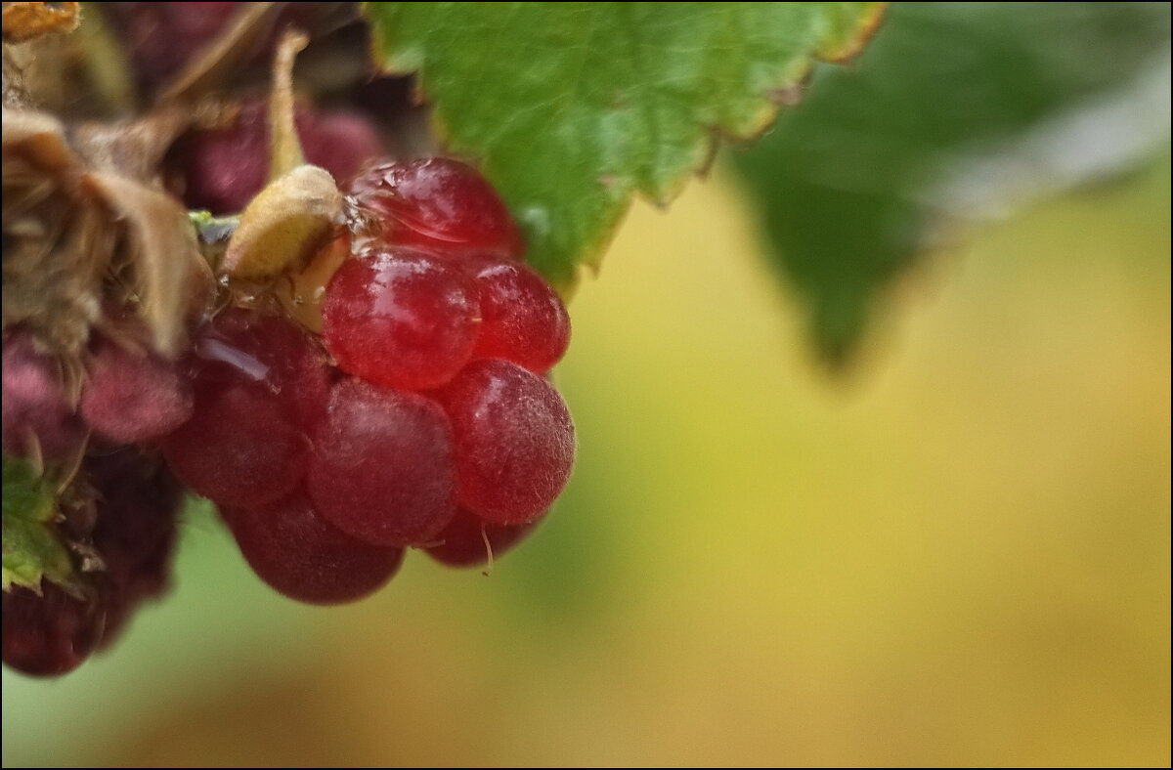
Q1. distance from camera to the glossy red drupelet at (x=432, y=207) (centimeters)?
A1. The distance between the lens and the glossy red drupelet at (x=432, y=207) is 5.1 centimeters.

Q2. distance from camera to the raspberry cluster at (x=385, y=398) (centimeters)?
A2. The distance between the lens and the raspberry cluster at (x=385, y=398) is 4.7 centimeters.

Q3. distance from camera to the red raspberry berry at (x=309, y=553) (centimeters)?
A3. The distance between the lens and the red raspberry berry at (x=309, y=553) is 4.9 centimeters.

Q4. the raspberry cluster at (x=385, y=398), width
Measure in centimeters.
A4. A gripper closing on the raspberry cluster at (x=385, y=398) needs an opening of about 1.2 centimeters.

